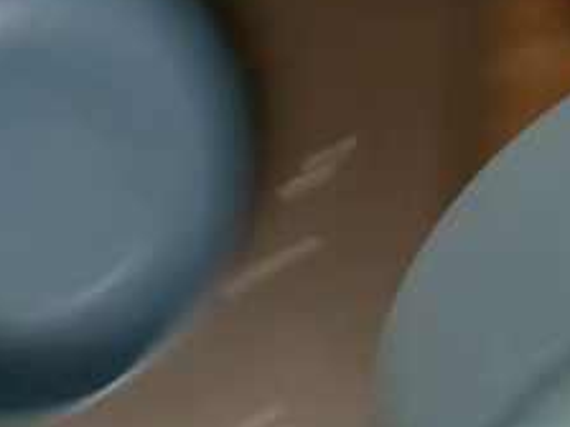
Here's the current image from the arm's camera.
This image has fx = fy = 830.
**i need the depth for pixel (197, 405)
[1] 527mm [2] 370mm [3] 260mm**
[2]

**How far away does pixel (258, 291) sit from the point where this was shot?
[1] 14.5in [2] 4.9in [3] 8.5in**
[1]

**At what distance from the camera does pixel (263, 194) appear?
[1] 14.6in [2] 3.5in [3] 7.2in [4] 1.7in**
[1]

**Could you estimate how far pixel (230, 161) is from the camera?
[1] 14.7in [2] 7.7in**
[1]

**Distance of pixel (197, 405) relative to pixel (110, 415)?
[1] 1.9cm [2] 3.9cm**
[2]

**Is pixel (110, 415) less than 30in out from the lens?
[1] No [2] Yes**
[2]

